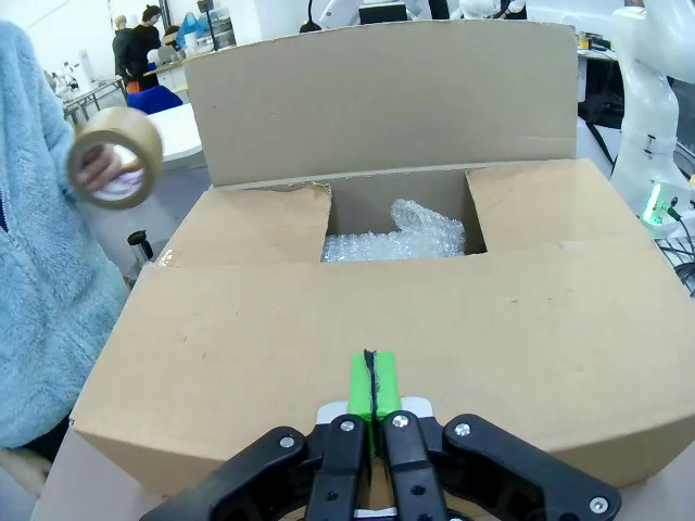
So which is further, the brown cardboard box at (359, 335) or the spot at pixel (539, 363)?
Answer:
The brown cardboard box at (359, 335)
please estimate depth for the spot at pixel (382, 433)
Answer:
Approx. 0.102 meters
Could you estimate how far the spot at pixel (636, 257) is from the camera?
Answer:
Approx. 0.195 meters
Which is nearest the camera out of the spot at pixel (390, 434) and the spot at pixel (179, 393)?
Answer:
The spot at pixel (390, 434)
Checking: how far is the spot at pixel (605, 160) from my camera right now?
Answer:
Approx. 1.559 meters
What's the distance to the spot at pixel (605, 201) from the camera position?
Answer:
Approx. 0.247 meters
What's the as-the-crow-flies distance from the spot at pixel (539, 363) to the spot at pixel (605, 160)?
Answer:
Approx. 1.899 meters
